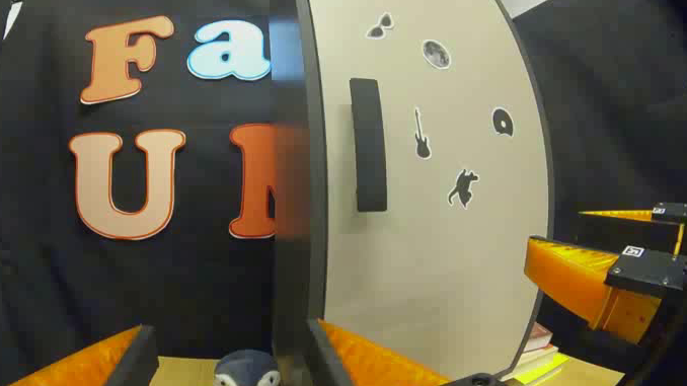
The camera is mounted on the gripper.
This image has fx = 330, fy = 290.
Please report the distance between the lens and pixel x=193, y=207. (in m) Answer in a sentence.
In camera coordinates, pixel x=193, y=207 has a depth of 0.70 m.
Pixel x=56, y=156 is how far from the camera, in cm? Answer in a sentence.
In this image, the depth of pixel x=56, y=156 is roughly 60 cm.
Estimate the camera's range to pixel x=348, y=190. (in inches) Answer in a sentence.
The camera sees pixel x=348, y=190 at a depth of 13 in.
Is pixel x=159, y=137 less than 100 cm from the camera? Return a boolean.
true
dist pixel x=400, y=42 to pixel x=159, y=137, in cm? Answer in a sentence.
The distance separating pixel x=400, y=42 and pixel x=159, y=137 is roughly 62 cm.
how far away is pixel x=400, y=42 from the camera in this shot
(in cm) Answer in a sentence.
From the lens, pixel x=400, y=42 is about 36 cm away.
